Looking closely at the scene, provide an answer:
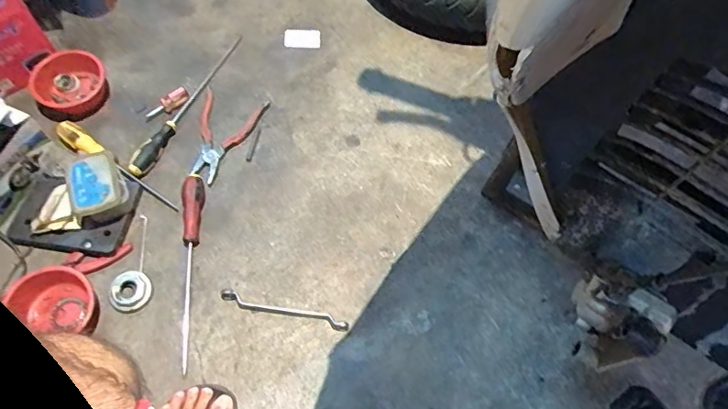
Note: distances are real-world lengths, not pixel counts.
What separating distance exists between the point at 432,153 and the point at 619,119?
0.486m

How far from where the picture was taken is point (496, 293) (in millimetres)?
815

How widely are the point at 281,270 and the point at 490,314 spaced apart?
13.23 inches

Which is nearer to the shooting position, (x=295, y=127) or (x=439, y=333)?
(x=439, y=333)

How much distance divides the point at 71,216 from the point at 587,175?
0.722m

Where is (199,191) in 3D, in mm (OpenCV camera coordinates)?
(-267, -22, 832)

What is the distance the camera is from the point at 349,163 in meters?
0.913

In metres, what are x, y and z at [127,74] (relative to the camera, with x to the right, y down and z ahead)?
(-0.438, -0.241, 0.952)

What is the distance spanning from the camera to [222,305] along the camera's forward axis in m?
0.783

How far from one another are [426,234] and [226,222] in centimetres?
33.2

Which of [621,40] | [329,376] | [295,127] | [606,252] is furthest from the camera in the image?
[295,127]

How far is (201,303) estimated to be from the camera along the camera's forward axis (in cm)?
78.3

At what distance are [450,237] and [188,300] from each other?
429 mm

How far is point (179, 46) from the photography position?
970mm

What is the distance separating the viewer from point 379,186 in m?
0.890

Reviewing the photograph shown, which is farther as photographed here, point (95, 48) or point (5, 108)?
point (95, 48)

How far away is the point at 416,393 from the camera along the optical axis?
0.745m

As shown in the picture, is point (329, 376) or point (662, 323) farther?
point (329, 376)

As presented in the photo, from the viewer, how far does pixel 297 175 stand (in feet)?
2.940

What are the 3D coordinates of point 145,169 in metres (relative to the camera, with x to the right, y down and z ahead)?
(-0.369, -0.060, 0.864)

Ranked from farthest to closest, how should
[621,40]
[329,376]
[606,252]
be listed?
[329,376] > [606,252] > [621,40]

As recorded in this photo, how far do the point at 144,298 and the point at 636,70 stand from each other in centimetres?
70.8

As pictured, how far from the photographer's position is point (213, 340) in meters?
0.763
